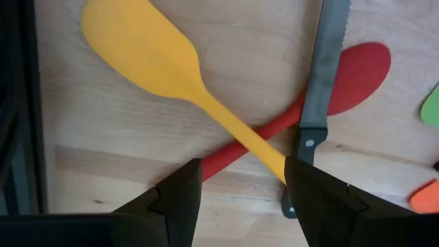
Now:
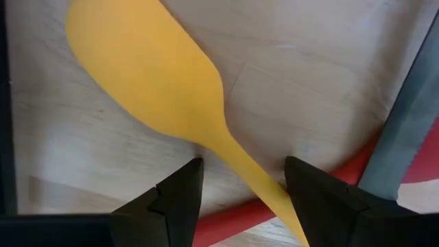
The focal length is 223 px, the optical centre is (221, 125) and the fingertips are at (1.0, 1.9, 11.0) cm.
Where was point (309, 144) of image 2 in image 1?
[264, 94]
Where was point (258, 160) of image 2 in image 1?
[230, 109]
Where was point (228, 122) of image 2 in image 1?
[205, 83]
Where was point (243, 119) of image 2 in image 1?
[214, 79]
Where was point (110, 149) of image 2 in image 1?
[118, 114]
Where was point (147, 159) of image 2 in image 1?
[147, 119]
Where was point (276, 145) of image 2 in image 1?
[241, 97]
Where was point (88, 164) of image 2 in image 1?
[102, 129]
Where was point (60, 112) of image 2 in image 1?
[78, 89]
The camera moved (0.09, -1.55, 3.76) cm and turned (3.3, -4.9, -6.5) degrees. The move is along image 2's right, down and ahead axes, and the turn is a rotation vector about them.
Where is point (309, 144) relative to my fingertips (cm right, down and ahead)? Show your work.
Same point in image 1: (264, 94)
Lens distortion: small
With the camera's turn undone = (264, 94) rotated by (-3.3, 4.9, 6.5) degrees = (286, 113)
Parallax in y = 113 - 144 = -31 px
Pixels from centre = 113 - 125 = -12 px
Depth = (focal length * move down - pixels from centre * move ahead) / parallax = (223 * (-1.55) - (-12) * 3.76) / (-31) = (-345.65 - (-45.12)) / (-31) = -300.53 / (-31) = 9.7 cm
Right of the camera = (x - centre x) * depth / focal length = (309 - 221) * 9.7 / 223 = 3.8 cm
Down from the camera = (y - centre y) * depth / focal length = (144 - 125) * 9.7 / 223 = 0.8 cm
Offset = (right, down, depth) - fingertips = (3.8, 0.8, 9.7) - (1.0, 1.9, 11.0) = (2.8, -1.1, -1.3) cm
If I closed now, would that point be between the fingertips? maybe
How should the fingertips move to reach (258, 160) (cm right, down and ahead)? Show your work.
Same point in image 1: (230, 109)
Lens distortion: small
With the camera's turn undone = (230, 109) rotated by (-3.3, 4.9, 6.5) degrees = (250, 124)
Parallax in y = 124 - 160 = -36 px
Pixels from centre = 124 - 125 = -1 px
Depth = (focal length * move down - pixels from centre * move ahead) / parallax = (223 * (-1.55) - (-1) * 3.76) / (-36) = (-345.65 - (-3.76)) / (-36) = -341.89 / (-36) = 9.5 cm
Right of the camera = (x - centre x) * depth / focal length = (258 - 221) * 9.5 / 223 = 1.6 cm
Down from the camera = (y - centre y) * depth / focal length = (160 - 125) * 9.5 / 223 = 1.5 cm
Offset = (right, down, depth) - fingertips = (1.6, 1.5, 9.5) - (1.0, 1.9, 11.0) = (0.6, -0.4, -1.5) cm
If I closed now, would that point be between the fingertips? yes
